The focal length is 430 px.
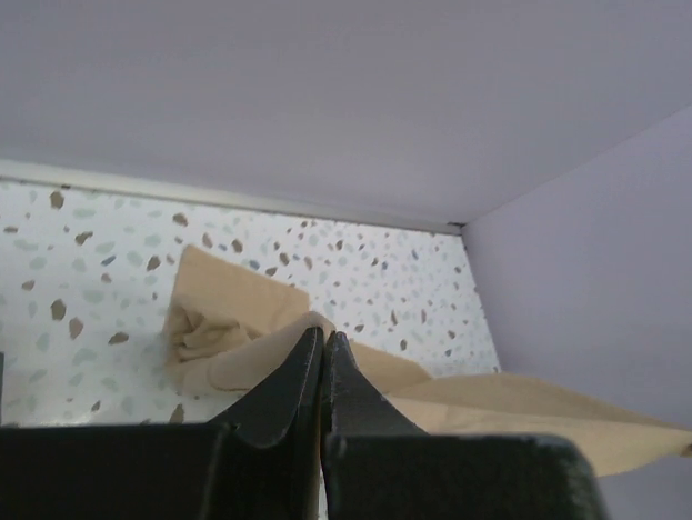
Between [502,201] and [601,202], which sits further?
[502,201]

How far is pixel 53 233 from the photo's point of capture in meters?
0.437

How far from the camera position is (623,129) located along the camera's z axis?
70.0cm

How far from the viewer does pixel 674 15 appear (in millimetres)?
469

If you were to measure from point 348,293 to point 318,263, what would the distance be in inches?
2.58

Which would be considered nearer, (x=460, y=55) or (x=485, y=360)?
(x=460, y=55)

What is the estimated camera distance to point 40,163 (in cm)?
45.5

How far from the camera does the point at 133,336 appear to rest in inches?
17.67

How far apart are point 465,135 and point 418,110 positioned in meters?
0.112

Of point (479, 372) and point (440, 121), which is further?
point (479, 372)

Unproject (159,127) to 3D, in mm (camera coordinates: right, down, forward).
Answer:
(-197, -140, 457)

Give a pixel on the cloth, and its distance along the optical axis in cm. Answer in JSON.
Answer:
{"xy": [232, 330], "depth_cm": 49.9}

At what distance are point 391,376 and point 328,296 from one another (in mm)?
154

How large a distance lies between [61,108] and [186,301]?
0.225 meters

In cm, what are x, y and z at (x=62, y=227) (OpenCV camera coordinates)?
(-29.2, -3.4, 44.4)

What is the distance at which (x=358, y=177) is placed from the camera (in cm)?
65.9

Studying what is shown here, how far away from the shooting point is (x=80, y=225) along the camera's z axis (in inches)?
17.96

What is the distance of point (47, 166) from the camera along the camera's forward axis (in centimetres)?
45.8
